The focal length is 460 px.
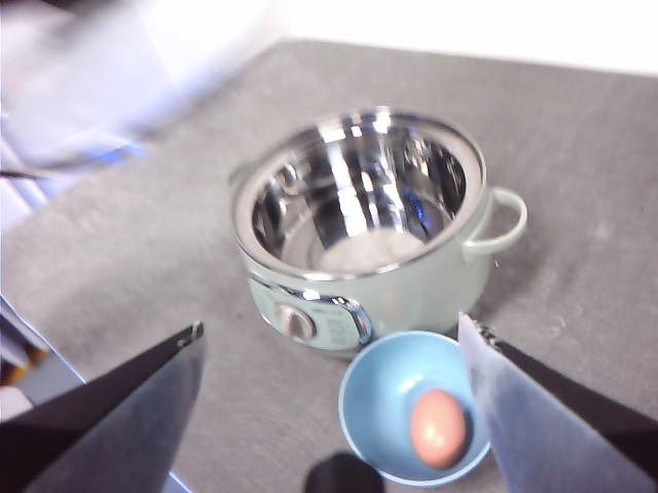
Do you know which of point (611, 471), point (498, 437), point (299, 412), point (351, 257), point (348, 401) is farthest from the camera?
point (351, 257)

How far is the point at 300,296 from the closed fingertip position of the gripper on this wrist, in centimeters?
23.6

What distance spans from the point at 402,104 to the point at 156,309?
488 millimetres

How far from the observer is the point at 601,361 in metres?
0.400

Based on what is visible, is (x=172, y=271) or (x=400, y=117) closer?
(x=400, y=117)

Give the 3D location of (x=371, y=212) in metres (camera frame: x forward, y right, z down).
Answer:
(0.515, 0.038, -0.037)

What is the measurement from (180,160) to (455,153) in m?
0.521

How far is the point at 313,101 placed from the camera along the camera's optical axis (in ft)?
2.725

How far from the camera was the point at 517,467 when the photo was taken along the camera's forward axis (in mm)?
103

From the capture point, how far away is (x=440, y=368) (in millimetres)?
399

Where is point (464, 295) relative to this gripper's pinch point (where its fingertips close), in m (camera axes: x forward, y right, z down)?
(0.273, 0.111, 0.018)

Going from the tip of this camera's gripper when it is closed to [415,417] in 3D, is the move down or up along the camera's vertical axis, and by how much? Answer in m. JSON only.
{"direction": "down", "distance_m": 0.108}

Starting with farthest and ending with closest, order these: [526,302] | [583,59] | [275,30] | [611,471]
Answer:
[275,30]
[583,59]
[526,302]
[611,471]

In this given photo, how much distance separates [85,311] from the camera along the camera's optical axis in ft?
1.882

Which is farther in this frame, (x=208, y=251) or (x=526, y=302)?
(x=208, y=251)

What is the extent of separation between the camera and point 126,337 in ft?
1.744

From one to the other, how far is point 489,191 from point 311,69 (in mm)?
639

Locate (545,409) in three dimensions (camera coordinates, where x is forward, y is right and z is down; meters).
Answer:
(0.092, 0.041, 0.033)

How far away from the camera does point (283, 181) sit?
46.8 centimetres

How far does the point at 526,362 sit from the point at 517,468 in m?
0.023

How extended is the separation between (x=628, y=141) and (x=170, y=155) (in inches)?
27.08

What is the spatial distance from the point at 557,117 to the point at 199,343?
2.152ft

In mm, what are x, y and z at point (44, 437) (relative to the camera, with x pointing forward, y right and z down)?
(67, -42, 28)

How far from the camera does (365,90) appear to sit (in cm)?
81.4

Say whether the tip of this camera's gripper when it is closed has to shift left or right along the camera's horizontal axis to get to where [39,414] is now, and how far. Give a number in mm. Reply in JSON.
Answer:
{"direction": "left", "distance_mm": 51}

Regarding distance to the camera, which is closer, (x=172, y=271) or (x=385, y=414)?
(x=385, y=414)

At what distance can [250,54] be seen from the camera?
1.134 meters
